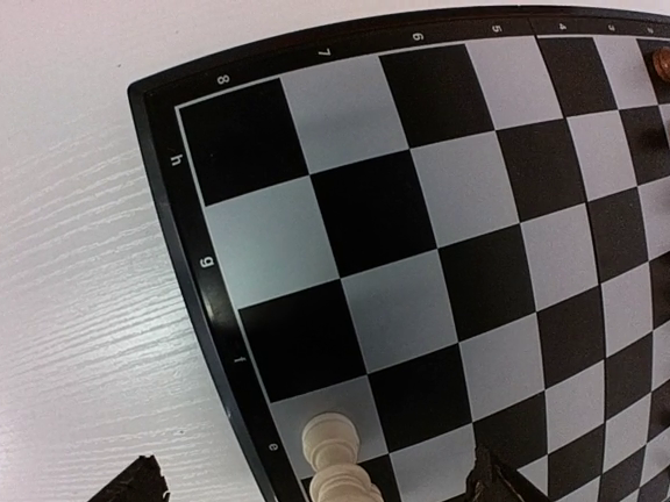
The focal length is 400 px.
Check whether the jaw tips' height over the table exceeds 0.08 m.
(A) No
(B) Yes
A
